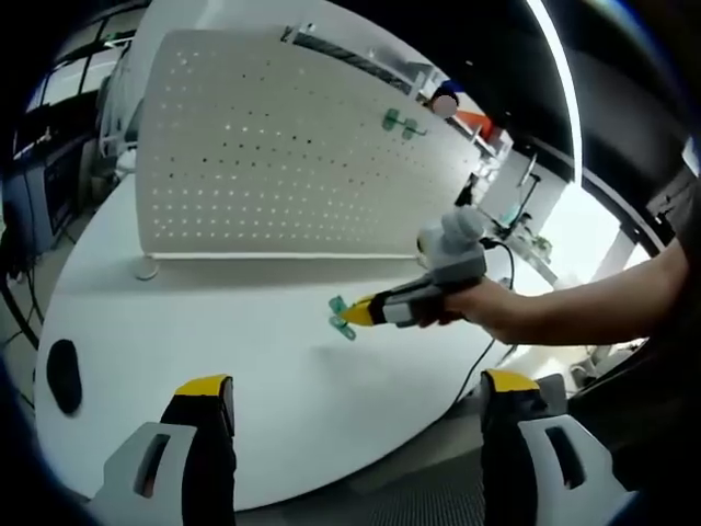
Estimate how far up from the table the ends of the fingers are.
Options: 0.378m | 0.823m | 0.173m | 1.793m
0.173m
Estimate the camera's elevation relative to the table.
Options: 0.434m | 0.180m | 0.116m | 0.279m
0.279m
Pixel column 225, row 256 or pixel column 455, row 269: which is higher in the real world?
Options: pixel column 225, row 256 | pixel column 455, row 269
pixel column 455, row 269
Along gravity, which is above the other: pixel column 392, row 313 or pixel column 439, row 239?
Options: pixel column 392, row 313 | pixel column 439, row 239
pixel column 439, row 239
